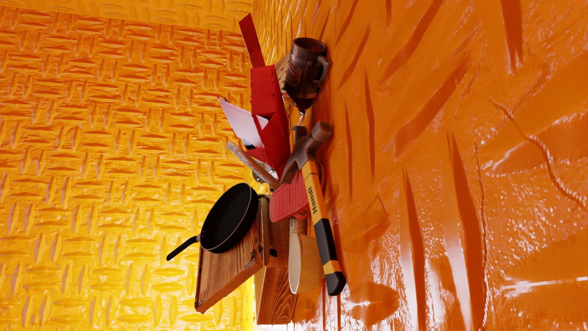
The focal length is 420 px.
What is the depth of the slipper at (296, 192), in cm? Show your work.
Opposite edges: (322, 165), (271, 221)
Actual size across the line of sight ≈ 17.0 cm
Size in pixels = √((322 − 271)² + (221 − 165)²) = 76 px
Distance from the camera = focal length × actual size ÷ size in pixels = 420 × 17.0 ÷ 76 = 93.9 cm
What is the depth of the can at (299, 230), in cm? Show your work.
Opposite edges: (291, 218), (290, 248)
Actual size across the line of sight ≈ 7.0 cm
Size in pixels = √((291 − 290)² + (248 − 218)²) = 30 px
Distance from the camera = focal length × actual size ÷ size in pixels = 420 × 7.0 ÷ 30 = 98.0 cm
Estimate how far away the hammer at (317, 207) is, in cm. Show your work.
Opposite edges: (315, 124), (330, 295)
Actual size across the line of sight ≈ 31.9 cm
Size in pixels = √((330 − 315)² + (295 − 124)²) = 172 px
Distance from the camera = focal length × actual size ÷ size in pixels = 420 × 31.9 ÷ 172 = 77.9 cm
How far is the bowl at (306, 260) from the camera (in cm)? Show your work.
Opposite edges: (301, 234), (301, 293)
Actual size across the line of sight ≈ 11.5 cm
Size in pixels = 293 − 234 = 59 px
Distance from the camera = focal length × actual size ÷ size in pixels = 420 × 11.5 ÷ 59 = 81.9 cm
